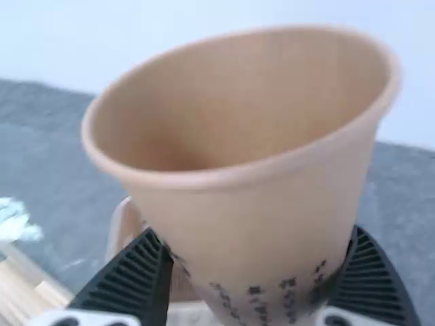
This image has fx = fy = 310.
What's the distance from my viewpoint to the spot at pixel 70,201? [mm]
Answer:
376 millimeters
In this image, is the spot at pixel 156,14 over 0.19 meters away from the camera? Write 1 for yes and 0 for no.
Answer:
1
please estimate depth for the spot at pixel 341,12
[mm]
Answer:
352 millimeters
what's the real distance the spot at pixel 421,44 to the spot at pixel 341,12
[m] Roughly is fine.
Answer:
0.11 meters
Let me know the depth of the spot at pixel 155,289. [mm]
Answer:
87 millimeters
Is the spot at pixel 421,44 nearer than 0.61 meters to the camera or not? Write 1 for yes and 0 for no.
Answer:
1
